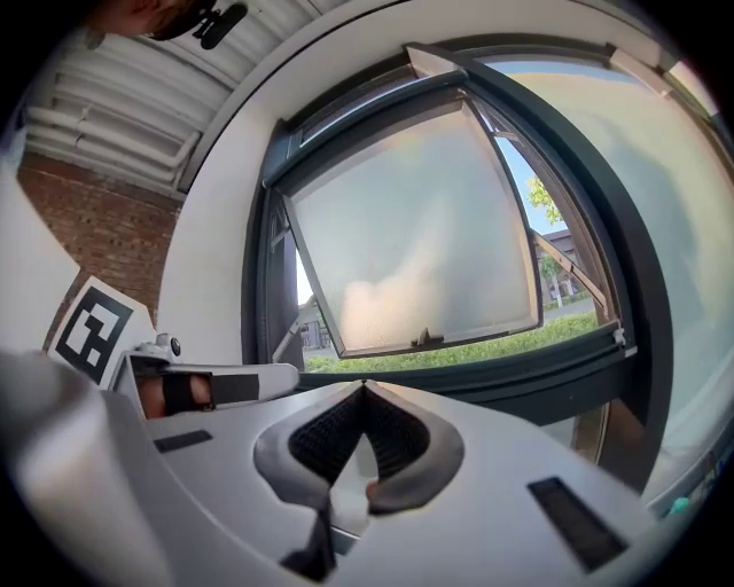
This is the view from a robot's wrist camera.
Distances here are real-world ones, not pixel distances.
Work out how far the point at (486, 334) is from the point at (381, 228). That's roughly 20.3 inches.
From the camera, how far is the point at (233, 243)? Its depth is about 19.7 inches.
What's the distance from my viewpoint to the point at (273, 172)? Maybe 21.9 inches.
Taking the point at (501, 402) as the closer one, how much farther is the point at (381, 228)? I'd say 14.8 inches.
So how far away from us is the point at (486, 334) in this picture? About 20.3 inches from the camera.
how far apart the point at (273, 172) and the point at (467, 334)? Roughly 37.6 inches.
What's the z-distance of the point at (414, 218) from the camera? Estimated at 21.1 inches.
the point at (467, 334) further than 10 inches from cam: yes
